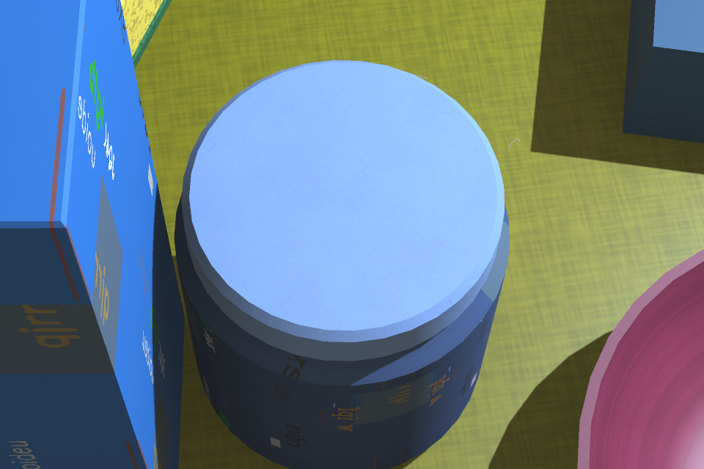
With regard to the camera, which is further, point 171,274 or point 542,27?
point 542,27

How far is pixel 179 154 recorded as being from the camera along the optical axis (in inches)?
17.85

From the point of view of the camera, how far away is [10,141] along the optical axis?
0.231 m

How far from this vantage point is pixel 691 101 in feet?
1.442

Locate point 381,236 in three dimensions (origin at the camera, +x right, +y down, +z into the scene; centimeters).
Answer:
(0.7, 0.0, 33.5)

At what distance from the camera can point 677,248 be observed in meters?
0.441

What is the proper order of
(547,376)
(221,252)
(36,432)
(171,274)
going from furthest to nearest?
(547,376) → (171,274) → (221,252) → (36,432)

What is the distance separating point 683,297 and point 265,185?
132 mm

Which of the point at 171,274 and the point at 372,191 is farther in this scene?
the point at 171,274

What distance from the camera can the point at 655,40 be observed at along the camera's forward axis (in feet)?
1.375

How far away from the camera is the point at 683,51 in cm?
41.8

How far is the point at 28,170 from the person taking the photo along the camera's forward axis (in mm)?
228

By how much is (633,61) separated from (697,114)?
28 millimetres

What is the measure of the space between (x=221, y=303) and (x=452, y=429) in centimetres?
10.5

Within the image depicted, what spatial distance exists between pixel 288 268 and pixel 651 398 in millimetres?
127

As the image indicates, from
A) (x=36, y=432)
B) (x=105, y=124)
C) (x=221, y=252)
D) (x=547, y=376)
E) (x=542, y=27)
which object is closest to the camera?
(x=105, y=124)

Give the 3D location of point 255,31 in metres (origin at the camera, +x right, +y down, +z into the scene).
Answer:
(-0.032, -0.067, 0.476)

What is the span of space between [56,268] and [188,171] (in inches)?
4.25

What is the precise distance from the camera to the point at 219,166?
0.342 m

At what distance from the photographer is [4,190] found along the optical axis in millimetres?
227

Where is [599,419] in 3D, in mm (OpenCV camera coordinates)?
(66, 49, 381)

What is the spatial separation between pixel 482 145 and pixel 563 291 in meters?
0.101

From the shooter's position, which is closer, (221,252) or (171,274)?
(221,252)
